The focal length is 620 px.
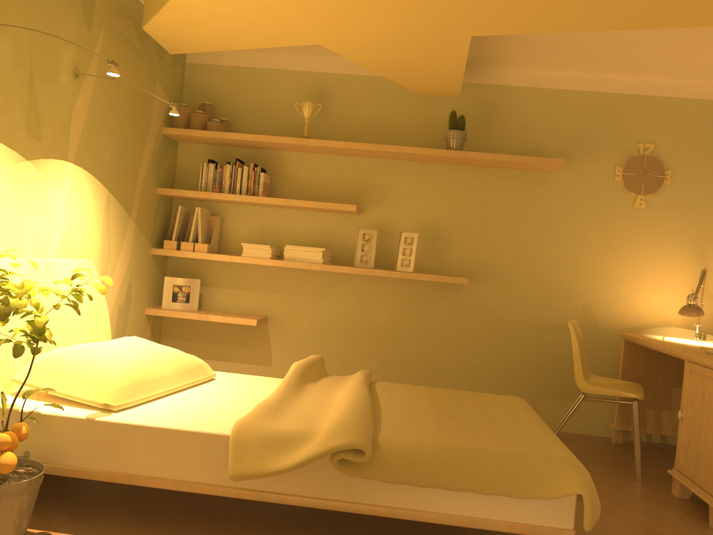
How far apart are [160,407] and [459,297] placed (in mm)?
2375

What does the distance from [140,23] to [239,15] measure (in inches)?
37.3

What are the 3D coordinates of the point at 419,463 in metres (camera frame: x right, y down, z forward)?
(0.21, 0.64, 2.02)

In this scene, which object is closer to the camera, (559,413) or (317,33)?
(317,33)

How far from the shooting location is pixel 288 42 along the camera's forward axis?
3.33 m

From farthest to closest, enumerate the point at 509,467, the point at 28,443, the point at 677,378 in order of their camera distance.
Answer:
the point at 677,378 → the point at 28,443 → the point at 509,467

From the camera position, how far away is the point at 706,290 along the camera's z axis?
4.09 metres

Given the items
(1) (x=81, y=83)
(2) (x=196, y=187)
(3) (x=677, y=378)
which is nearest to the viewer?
(1) (x=81, y=83)

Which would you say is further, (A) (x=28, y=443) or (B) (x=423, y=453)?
(A) (x=28, y=443)

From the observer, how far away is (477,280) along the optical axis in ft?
13.8

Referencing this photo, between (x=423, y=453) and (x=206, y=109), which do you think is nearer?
(x=423, y=453)

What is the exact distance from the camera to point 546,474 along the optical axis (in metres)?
1.99

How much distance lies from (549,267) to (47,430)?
317cm

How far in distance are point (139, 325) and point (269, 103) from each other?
5.74 feet

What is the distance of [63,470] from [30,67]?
1.69m

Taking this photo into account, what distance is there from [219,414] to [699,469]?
2200 mm

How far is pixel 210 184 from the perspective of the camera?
411 cm

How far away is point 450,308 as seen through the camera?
13.8 feet

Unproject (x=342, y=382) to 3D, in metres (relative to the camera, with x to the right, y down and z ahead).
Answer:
(-0.07, 0.55, 2.97)

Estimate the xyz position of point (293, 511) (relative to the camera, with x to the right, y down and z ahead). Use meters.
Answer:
(-0.25, 0.97, 2.46)

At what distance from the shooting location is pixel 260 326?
170 inches

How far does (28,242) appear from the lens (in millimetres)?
2749

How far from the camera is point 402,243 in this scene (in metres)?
4.08
